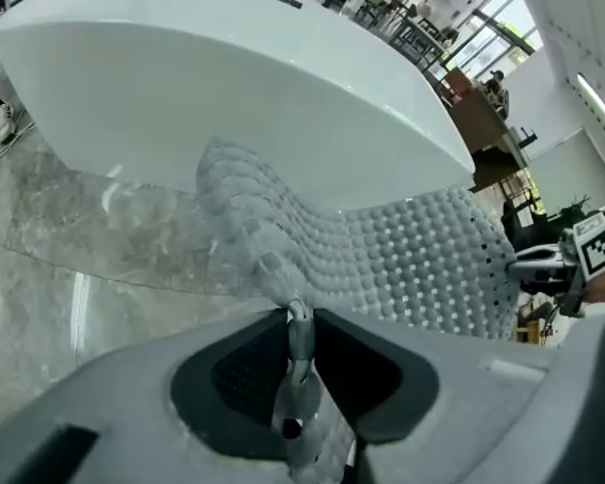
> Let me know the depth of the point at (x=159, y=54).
22.0cm
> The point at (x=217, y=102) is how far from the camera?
34.1cm
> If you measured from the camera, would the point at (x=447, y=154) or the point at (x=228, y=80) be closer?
the point at (x=228, y=80)
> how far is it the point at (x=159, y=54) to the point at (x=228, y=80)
14.7cm
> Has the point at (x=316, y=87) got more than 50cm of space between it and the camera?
no
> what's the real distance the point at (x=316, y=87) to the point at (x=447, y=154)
44.1cm
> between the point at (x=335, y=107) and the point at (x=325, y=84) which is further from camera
the point at (x=335, y=107)
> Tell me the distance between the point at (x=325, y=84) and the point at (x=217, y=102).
22.9cm
